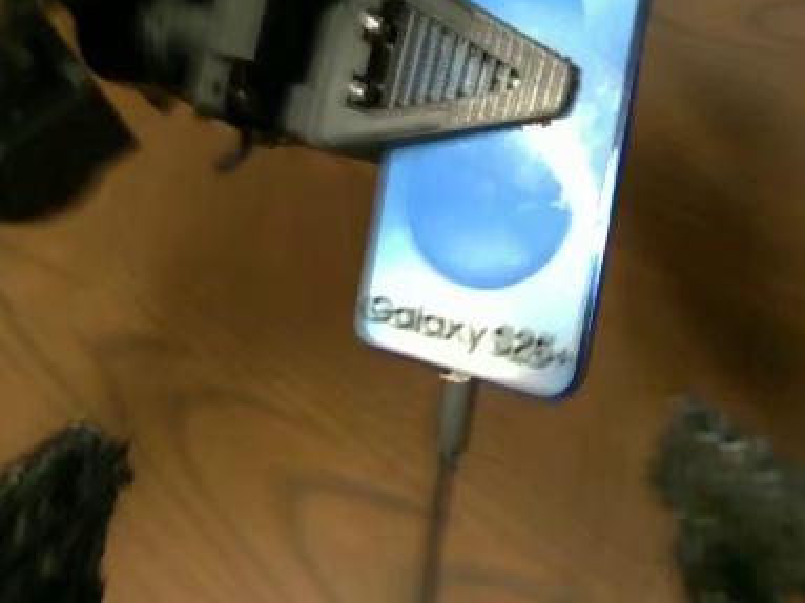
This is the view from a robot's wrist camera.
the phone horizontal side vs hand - Right
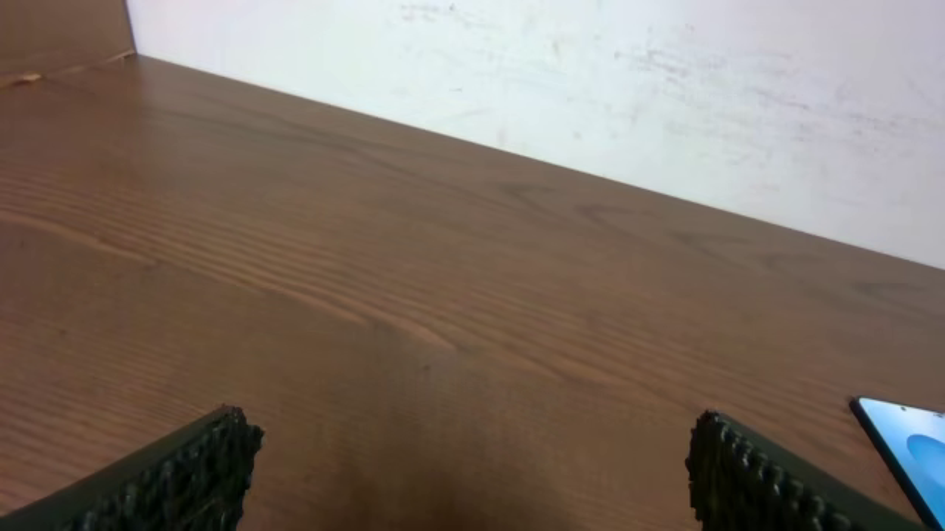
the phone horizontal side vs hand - Right
